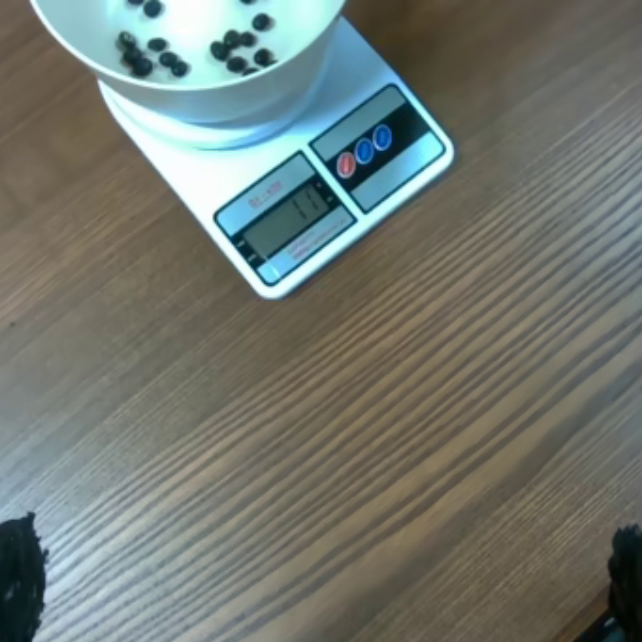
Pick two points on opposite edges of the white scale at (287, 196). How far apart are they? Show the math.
Real span ≈ 15.0 cm
Edges: (183, 199), (371, 48)
Apparent span = √((371 - 183)² + (199 - 48)²) = 241 px
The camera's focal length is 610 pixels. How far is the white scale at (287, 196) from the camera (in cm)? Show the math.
Distance = focal length × real span / apparent span = 610 × 15.0 / 241 = 38.0 cm
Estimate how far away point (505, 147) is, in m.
0.394
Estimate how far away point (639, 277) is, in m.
0.383
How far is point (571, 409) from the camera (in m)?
0.368
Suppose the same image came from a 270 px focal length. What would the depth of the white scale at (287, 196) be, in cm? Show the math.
Distance = focal length × real span / apparent span = 270 × 15.0 / 241 = 16.8 cm
